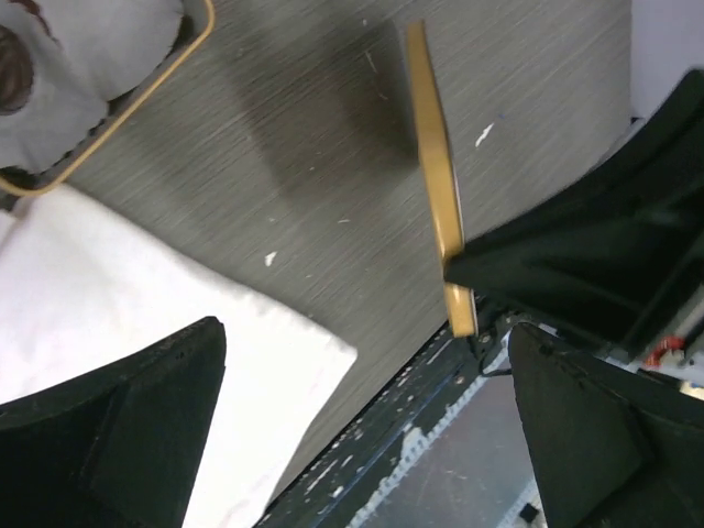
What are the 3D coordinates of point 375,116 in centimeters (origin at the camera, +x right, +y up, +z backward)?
(1.8, 10.8, -34.8)

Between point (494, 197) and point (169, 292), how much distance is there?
1.085ft

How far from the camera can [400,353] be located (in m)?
0.457

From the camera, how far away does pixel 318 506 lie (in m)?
0.447

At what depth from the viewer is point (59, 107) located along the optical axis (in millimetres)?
214

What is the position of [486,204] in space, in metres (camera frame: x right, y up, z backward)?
(0.135, 0.060, -0.470)

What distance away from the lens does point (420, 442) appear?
52.4cm

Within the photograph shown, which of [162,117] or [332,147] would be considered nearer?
[162,117]

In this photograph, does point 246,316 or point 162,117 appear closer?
point 162,117

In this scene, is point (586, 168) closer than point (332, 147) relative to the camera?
No

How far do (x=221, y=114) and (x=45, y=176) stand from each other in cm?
10.4

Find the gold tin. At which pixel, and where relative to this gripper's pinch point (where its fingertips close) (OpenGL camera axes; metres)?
(72, 165), offset (-0.117, 0.059, -0.047)

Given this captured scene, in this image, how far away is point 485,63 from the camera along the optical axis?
0.405 m

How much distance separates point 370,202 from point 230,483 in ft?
0.754

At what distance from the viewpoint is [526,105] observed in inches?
18.12

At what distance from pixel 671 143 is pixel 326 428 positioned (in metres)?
0.350

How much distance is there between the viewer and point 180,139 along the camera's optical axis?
0.268m

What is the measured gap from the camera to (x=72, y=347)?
24.4cm
